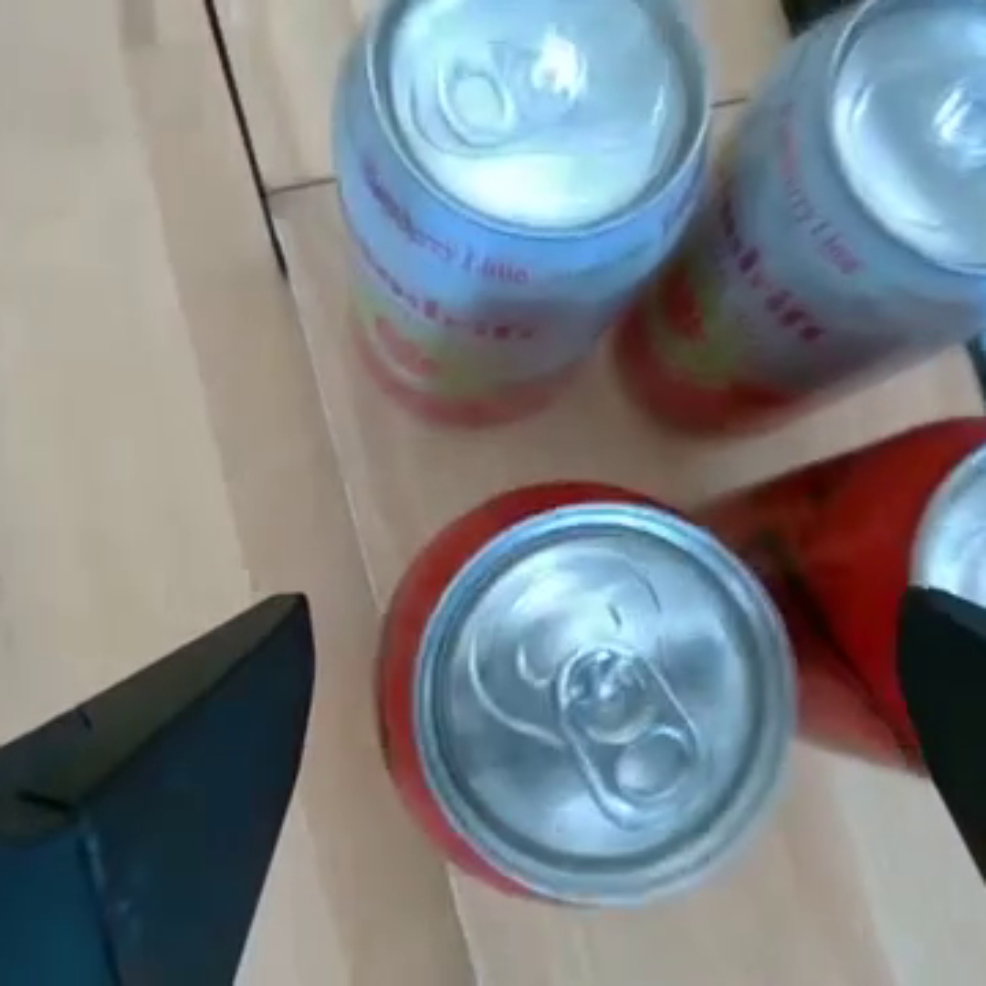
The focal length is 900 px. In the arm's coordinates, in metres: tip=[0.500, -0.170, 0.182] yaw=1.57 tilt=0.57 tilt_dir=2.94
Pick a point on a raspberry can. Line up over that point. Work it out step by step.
Raspberry can: at (924, 160)
Where the gripper would land: (573, 650)
Offset right in the image ≈ 0.058 m
Offset up in the image ≈ 0.079 m
Image right, in the arm's axes = (cos(yaw), sin(yaw)) = (cos(1.57), sin(1.57)) = (0.001, 1.000)
Image up, in the arm's axes = (-sin(yaw), cos(yaw)) = (-1.000, 0.001)
Move = offset right × image right + offset up × image up = 0.058 × (0.001, 1.000) + 0.079 × (-1.000, 0.001) = (-0.079, 0.058) m
Goal = tip + move = (0.500, -0.170) + (-0.079, 0.058) = (0.421, -0.112) m
Distance to move = √((-0.079)² + 0.058²) = 0.098 m
Already lined up (within 0.02 m)? 0.098 ≥ 0.02, so no
